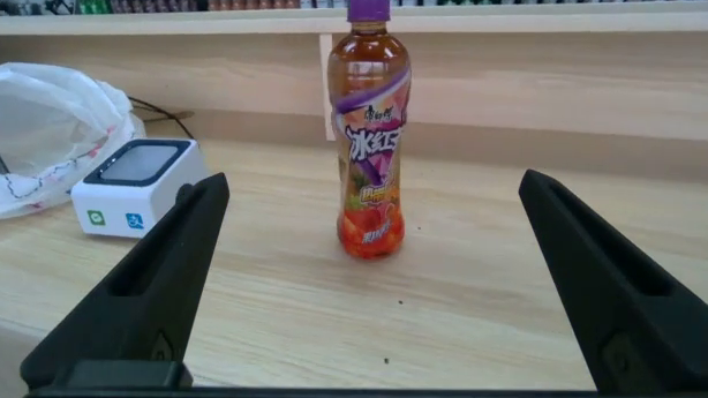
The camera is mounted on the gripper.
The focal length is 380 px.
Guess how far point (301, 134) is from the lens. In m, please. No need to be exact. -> ~0.59 metres
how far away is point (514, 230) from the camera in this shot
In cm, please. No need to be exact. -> ~36 centimetres
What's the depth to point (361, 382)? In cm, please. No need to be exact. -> ~24 centimetres
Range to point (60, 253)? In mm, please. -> ~364 millimetres
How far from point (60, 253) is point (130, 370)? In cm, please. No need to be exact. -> ~40 centimetres
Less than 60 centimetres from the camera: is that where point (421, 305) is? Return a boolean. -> true
